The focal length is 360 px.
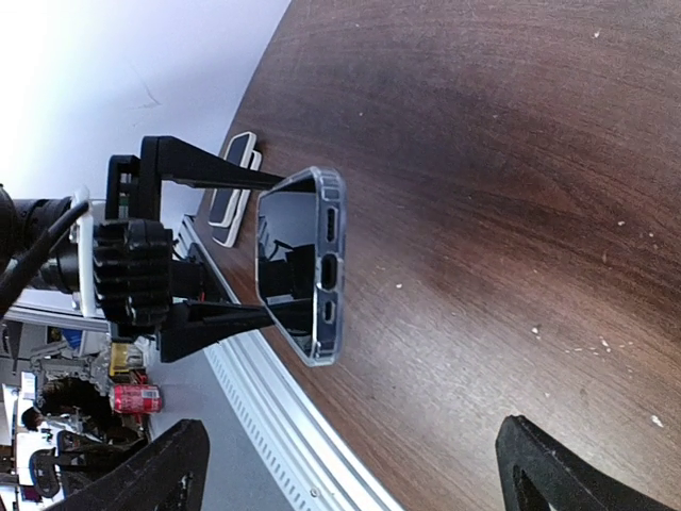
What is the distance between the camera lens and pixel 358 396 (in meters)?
0.309

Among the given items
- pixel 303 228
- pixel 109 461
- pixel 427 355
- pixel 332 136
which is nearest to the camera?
pixel 303 228

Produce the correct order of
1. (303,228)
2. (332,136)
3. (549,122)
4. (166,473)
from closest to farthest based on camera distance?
1. (166,473)
2. (303,228)
3. (549,122)
4. (332,136)

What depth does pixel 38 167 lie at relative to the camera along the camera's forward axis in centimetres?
49.0

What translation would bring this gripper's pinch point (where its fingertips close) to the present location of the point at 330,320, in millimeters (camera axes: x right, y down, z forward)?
(-7, -31, 33)

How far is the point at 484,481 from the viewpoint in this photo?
8.26 inches

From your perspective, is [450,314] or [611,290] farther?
[450,314]

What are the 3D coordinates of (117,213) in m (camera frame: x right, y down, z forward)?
(-0.119, -0.021, 0.162)

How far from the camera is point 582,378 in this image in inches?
7.15

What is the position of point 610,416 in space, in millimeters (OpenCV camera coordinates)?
(161, 99, 162)

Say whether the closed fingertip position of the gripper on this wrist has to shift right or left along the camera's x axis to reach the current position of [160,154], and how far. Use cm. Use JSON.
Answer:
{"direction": "left", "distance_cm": 9.7}

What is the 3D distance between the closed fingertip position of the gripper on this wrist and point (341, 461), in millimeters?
260

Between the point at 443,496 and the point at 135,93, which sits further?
the point at 135,93

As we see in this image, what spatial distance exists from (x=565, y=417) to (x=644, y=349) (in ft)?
0.215

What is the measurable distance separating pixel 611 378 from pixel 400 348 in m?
0.166

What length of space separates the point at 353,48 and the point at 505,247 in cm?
32.3

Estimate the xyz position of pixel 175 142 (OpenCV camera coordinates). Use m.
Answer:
(-0.088, -0.057, 0.167)

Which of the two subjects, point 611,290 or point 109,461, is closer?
point 611,290

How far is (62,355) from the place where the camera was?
103.4cm

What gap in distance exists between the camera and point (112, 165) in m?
0.157

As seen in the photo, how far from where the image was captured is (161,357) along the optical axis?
17.3 cm

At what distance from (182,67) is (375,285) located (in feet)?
1.857

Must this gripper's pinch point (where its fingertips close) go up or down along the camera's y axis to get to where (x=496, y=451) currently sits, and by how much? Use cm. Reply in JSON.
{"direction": "down", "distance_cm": 8.1}

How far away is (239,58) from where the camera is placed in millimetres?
625

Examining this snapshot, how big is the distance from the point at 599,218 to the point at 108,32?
75.3 cm

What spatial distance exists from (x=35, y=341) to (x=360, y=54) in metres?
1.438

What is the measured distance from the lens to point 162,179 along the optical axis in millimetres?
172
